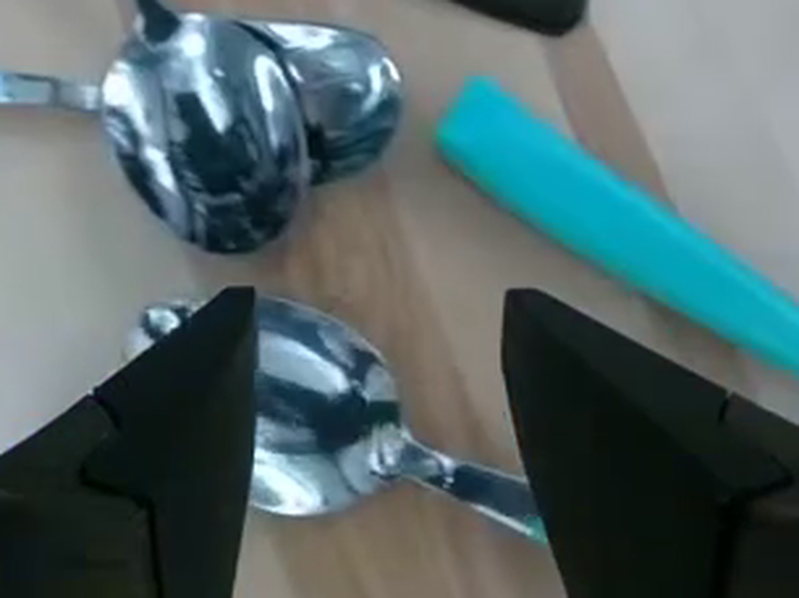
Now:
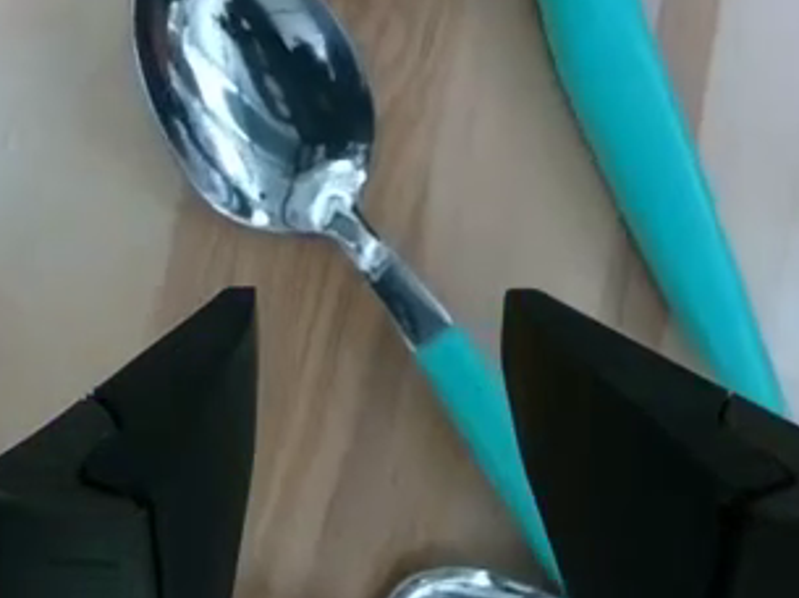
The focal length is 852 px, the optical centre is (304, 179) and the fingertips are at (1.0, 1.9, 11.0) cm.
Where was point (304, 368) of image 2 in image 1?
[451, 592]
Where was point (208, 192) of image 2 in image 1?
[283, 508]
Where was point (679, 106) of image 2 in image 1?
[641, 189]
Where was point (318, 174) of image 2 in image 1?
[358, 445]
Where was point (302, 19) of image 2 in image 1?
[282, 342]
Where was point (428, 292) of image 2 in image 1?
[502, 472]
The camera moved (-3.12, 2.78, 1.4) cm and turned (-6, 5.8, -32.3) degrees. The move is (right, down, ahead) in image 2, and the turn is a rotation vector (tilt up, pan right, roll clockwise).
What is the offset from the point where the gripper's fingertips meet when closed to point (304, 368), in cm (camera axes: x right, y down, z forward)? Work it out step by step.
Match in image 1: (451, 592)
Lens distortion: small
Without the rotation = (451, 592) rotated by (6, -5.8, 32.3) degrees = (155, 482)
Disparity in x = 155 - 304 = -149 px
Pixels from centre = 155 - 304 = -149 px
Depth = (focal length × move right - pixels from centre × move ahead) / disparity = (852 × (-3.12) - (-149) × 1.4) / (-149) = (-2658.24 - (-208.6)) / (-149) = -2449.64 / (-149) = 16.4 cm
Right of the camera = (x - centre x) × depth / focal length = (304 - 304) × 16.4 / 852 = 0.0 cm
Down from the camera = (y - centre y) × depth / focal length = (368 - 179) × 16.4 / 852 = 3.6 cm
From the fingertips = (right, down, depth) - fingertips = (0.0, 3.6, 16.4) - (1.0, 1.9, 11.0) = (-1.0, 1.7, 5.4) cm
Between the fingers? no
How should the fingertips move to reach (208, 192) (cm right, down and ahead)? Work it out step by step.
Match in image 1: (283, 508)
Lens distortion: small
Without the rotation = (283, 508) rotated by (6, -5.8, 32.3) degrees = (56, 334)
Disparity in x = 56 - 208 = -152 px
Pixels from centre = 56 - 304 = -248 px
Depth = (focal length × move right - pixels from centre × move ahead) / disparity = (852 × (-3.12) - (-248) × 1.4) / (-152) = (-2658.24 - (-347.2)) / (-152) = -2311.04 / (-152) = 15.2 cm
Right of the camera = (x - centre x) × depth / focal length = (208 - 304) × 15.2 / 852 = -1.7 cm
Down from the camera = (y - centre y) × depth / focal length = (192 - 179) × 15.2 / 852 = 0.2 cm
From the fingertips = (right, down, depth) - fingertips = (-1.7, 0.2, 15.2) - (1.0, 1.9, 11.0) = (-2.7, -1.7, 4.2) cm
Between the fingers? no
